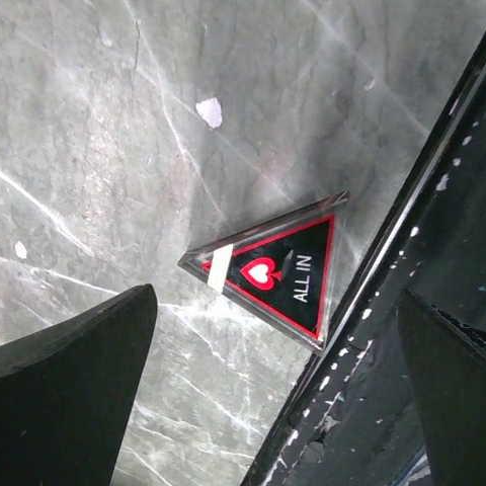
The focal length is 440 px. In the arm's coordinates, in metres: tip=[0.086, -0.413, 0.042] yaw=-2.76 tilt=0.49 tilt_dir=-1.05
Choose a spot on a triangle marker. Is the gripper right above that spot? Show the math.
Triangle marker: pixel (265, 265)
Spot straight below the gripper: (281, 269)
Gap right in the image ~ -0.006 m
Gap up in the image ~ 0.002 m
Image right, in the arm's axes = (cos(yaw), sin(yaw)) = (cos(-2.76), sin(-2.76)) = (-0.928, -0.372)
Image up, in the arm's axes = (-sin(yaw), cos(yaw)) = (0.372, -0.928)
Move = gap right * image right + gap up * image up = -0.006 * (-0.928, -0.372) + 0.002 * (0.372, -0.928) = (0.006, 0.000) m
New position = tip + move = (0.086, -0.413) + (0.006, 0.000) = (0.092, -0.413) m
Distance to move = sqrt(0.006**2 + 0.000**2) = 0.006 m
Lined up (within 0.02 m)? 0.006 < 0.02, so yes
